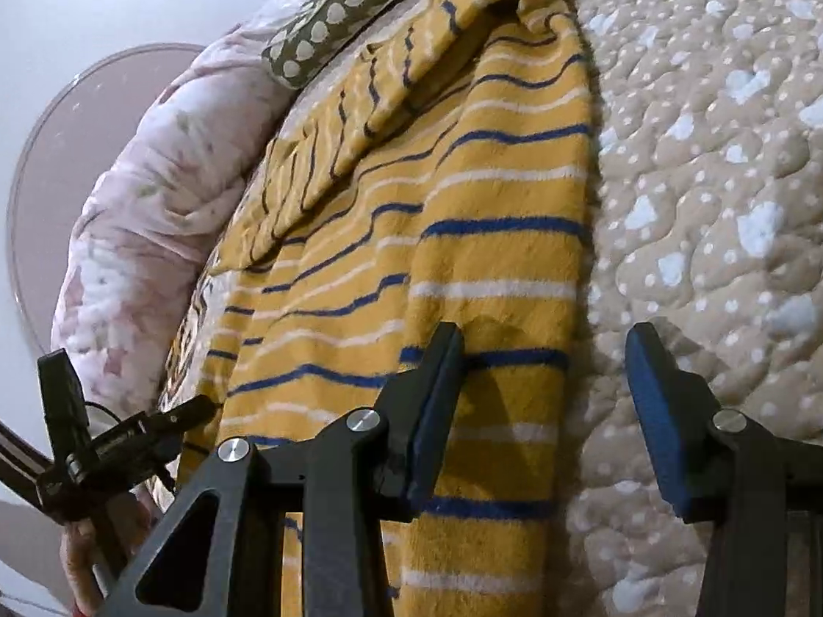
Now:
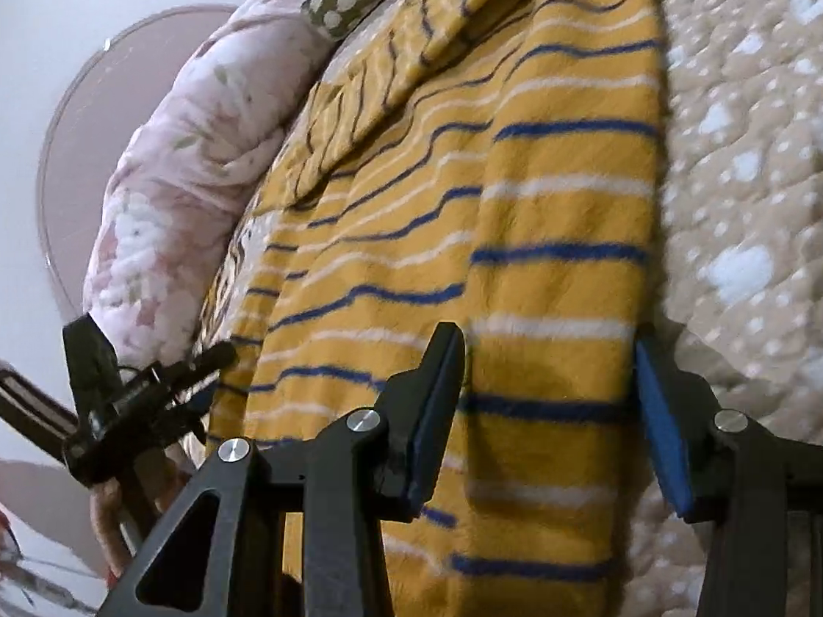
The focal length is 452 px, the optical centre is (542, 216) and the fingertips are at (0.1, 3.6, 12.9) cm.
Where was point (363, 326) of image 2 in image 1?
[311, 405]
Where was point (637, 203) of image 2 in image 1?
[559, 305]
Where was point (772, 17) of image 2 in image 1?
[706, 97]
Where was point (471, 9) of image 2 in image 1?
[412, 80]
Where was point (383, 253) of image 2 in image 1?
[329, 332]
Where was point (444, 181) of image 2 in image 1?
[383, 265]
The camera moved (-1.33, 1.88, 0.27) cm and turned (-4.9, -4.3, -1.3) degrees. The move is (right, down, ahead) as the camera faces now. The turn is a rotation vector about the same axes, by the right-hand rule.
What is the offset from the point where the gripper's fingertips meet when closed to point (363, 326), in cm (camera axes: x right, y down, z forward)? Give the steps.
In image 1: (311, 405)
Lens distortion: too large to triangulate
Depth ≈ 17.8 cm
Right of the camera ≈ -7.6 cm
Down from the camera ≈ 4.7 cm
From the fingertips = (right, down, depth) - fingertips = (-7.6, 4.7, 17.8) - (0.1, 3.6, 12.9) = (-7.7, 1.1, 4.9) cm
Between the fingers? no
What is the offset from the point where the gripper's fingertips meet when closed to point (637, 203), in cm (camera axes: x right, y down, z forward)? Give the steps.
In image 1: (559, 305)
Lens distortion: small
Corrected for the turn = (559, 305) rotated by (4.9, 4.3, 1.3) degrees = (591, 267)
Disparity in y = 267 - 203 = 64 px
Pixels from centre = 267 - 216 = 51 px
Depth = (focal length · move down - pixels from centre · move ahead) / disparity = (452 · 1.88 - 51 · 0.27) / 64 = (849.76 - 13.77) / 64 = 835.99 / 64 = 13.1 cm
Right of the camera = (x - centre x) · depth / focal length = (637 - 542) · 13.1 / 452 = 2.8 cm
Down from the camera = (y - centre y) · depth / focal length = (203 - 216) · 13.1 / 452 = -0.4 cm
From the fingertips = (right, down, depth) - fingertips = (2.8, -0.4, 13.1) - (0.1, 3.6, 12.9) = (2.7, -4.0, 0.2) cm
Between the fingers? no
